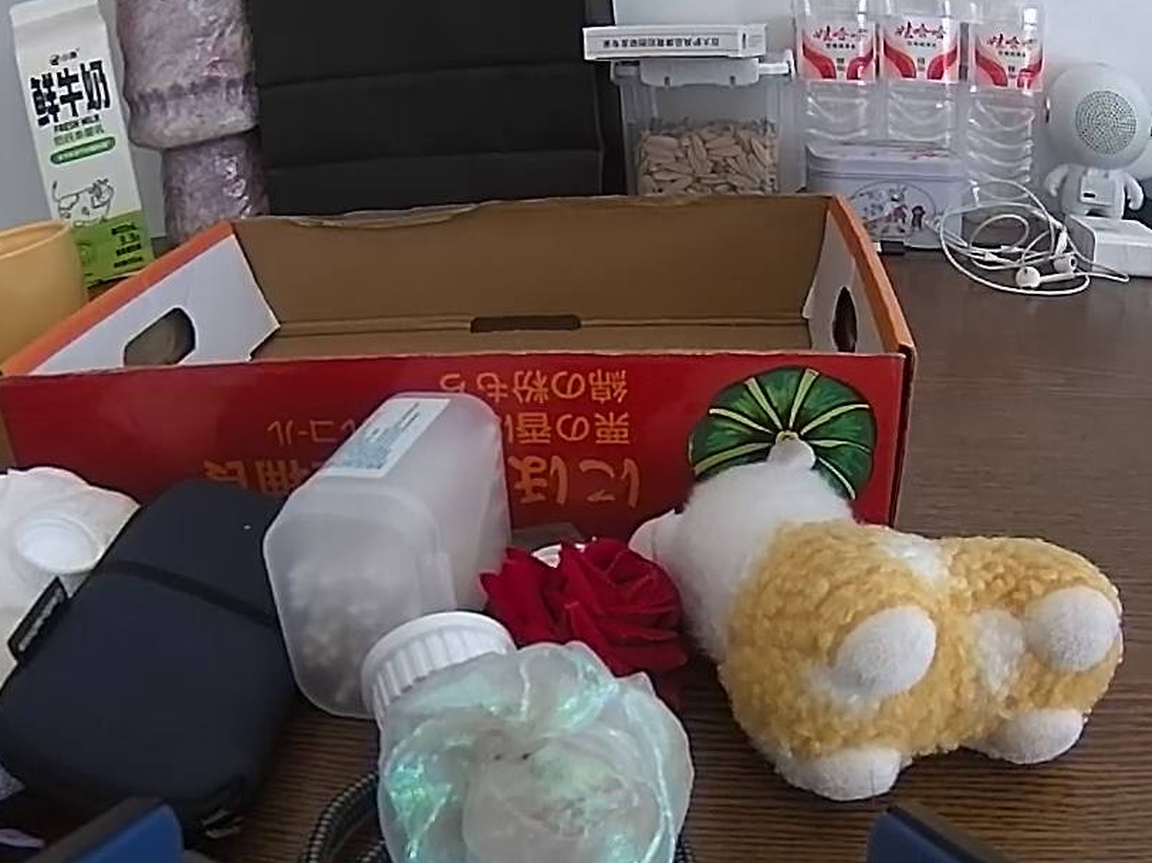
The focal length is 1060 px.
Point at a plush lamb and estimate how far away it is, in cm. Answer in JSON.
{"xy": [861, 647], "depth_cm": 21.7}
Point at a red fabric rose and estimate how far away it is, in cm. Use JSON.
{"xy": [615, 602], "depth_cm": 27.1}
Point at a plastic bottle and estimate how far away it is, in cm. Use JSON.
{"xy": [837, 26], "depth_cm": 66.5}
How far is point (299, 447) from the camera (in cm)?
35.4
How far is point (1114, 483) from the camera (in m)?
0.371
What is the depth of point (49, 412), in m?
0.363
